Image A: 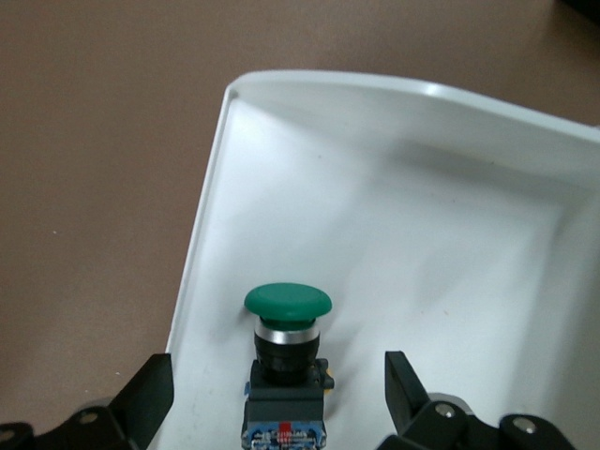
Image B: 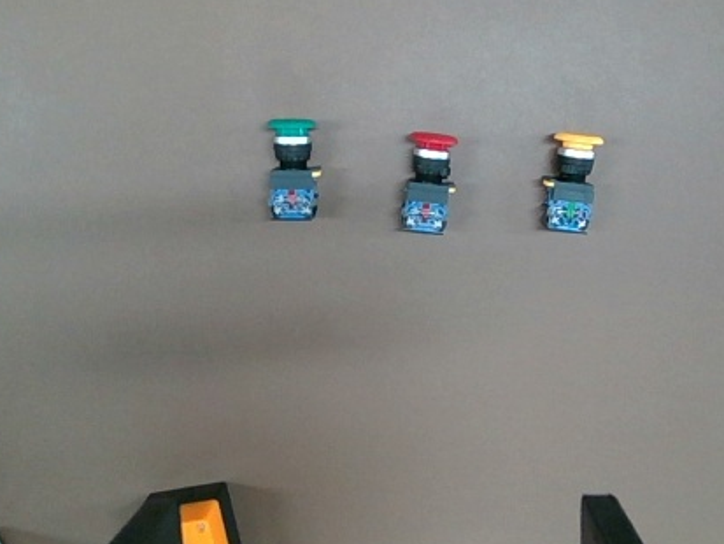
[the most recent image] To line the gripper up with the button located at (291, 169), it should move 3.5 inches left and 3.5 inches up.
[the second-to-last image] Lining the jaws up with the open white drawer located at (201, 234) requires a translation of 1.5 inches left and 2.1 inches up.
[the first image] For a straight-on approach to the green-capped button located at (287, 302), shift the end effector 0.2 inches right and 1.1 inches up.
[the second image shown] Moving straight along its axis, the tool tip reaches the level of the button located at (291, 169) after 14.8 inches.
